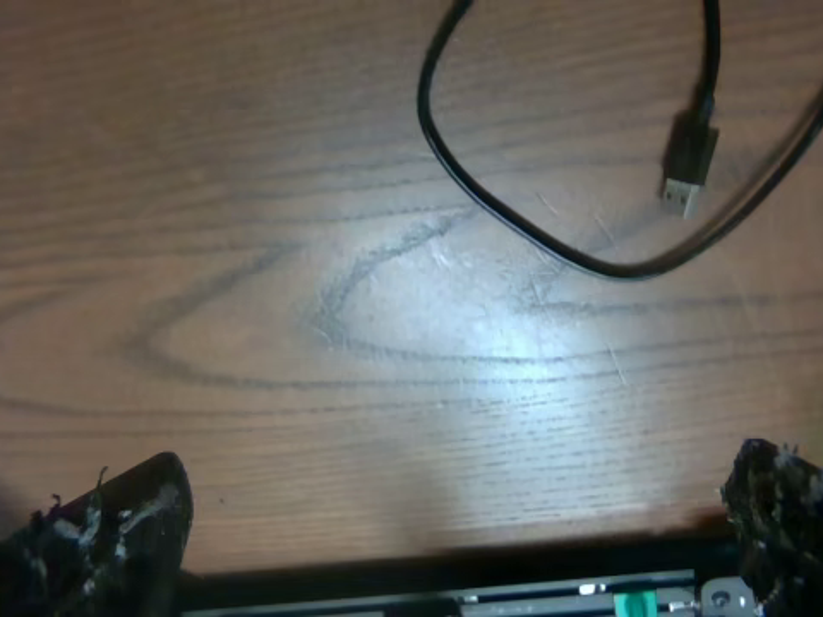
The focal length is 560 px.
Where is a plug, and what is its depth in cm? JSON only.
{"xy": [693, 143], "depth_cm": 20.5}
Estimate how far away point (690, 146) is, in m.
0.206
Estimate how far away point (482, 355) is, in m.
0.261
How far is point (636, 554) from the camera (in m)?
0.307
